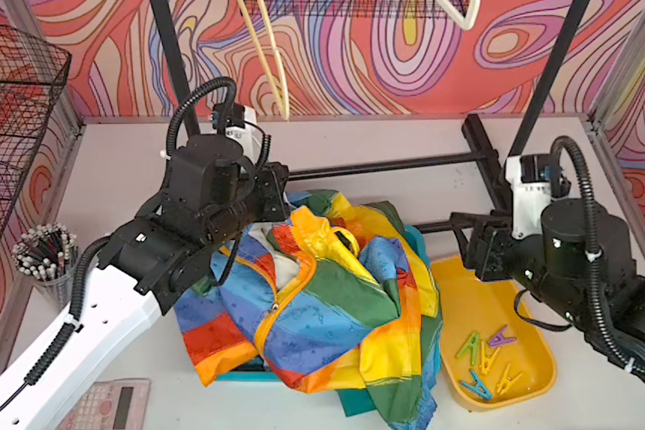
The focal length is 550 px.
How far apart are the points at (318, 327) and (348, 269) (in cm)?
7.9
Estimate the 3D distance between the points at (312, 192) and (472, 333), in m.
0.35
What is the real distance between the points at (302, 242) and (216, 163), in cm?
20.1
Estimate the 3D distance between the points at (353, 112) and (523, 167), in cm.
69.0
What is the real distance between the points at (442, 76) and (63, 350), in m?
0.95
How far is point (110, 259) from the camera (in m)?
0.50
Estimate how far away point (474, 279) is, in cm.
60.7
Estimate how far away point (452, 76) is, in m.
1.19
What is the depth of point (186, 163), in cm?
51.6
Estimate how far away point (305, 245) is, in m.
0.68
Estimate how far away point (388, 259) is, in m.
0.68
